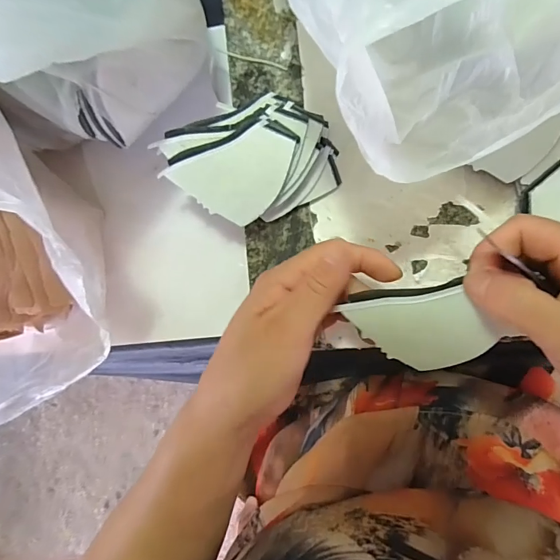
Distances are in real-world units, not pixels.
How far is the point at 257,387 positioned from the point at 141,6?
8.83 inches

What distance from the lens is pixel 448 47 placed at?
19.4 cm

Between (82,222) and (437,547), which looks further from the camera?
(82,222)

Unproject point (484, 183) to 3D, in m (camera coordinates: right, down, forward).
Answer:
(0.151, -0.071, 0.272)

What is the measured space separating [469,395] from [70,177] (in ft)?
1.374

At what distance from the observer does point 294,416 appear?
1.501 ft

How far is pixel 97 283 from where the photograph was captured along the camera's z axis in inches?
12.79

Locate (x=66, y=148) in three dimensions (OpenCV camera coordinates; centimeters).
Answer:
(-17.4, -11.2, 37.9)

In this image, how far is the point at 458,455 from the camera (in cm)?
31.6

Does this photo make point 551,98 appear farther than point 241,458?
No

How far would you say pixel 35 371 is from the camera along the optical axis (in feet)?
1.315

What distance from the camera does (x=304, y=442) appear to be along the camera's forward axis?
407 millimetres

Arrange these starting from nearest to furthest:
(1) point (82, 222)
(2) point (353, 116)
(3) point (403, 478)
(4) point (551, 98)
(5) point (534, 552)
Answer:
(2) point (353, 116) → (4) point (551, 98) → (5) point (534, 552) → (3) point (403, 478) → (1) point (82, 222)

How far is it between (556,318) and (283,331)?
0.136 metres

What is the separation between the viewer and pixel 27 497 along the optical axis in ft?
4.519

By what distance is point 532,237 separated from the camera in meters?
0.184

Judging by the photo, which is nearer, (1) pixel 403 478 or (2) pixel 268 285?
(2) pixel 268 285

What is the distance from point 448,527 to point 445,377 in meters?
0.186

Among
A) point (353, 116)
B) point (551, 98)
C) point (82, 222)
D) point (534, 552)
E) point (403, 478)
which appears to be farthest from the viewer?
point (82, 222)

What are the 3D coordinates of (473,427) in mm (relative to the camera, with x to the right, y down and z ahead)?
(174, 131, 335)

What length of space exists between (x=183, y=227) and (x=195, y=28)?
153mm

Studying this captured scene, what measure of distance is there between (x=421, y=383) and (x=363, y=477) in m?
0.124

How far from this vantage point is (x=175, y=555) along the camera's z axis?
26.9 centimetres
